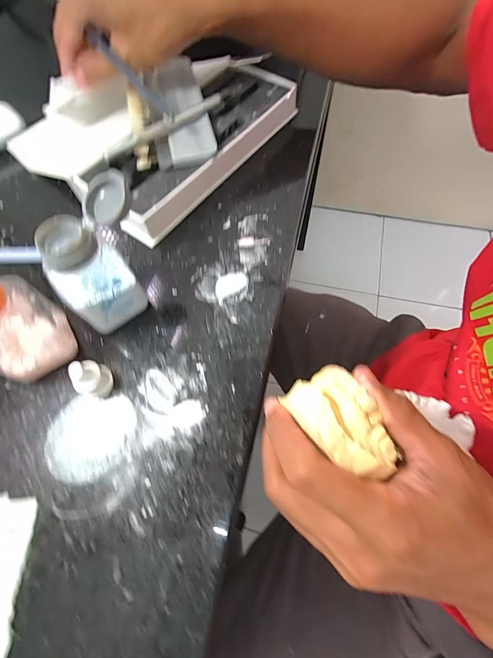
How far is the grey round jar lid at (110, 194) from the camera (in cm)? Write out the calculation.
Edge pixels: (108, 169), (108, 227)
Actual size ≈ 3.3 cm
Size in the image = 227 − 169 = 58 px
Focal length ≈ 300 px
Depth = focal length × actual size / size in the image = 300 × 3.3 / 58 = 17.1 cm
